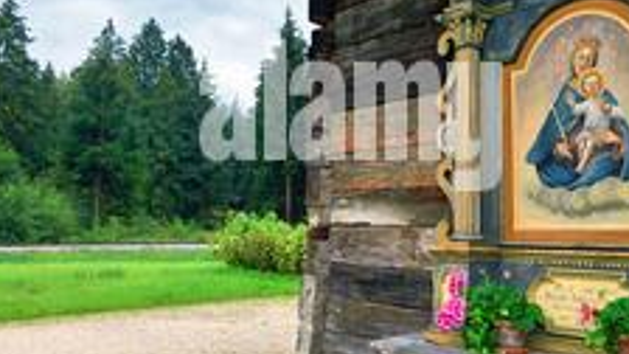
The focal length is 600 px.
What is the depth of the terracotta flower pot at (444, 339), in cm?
340.8
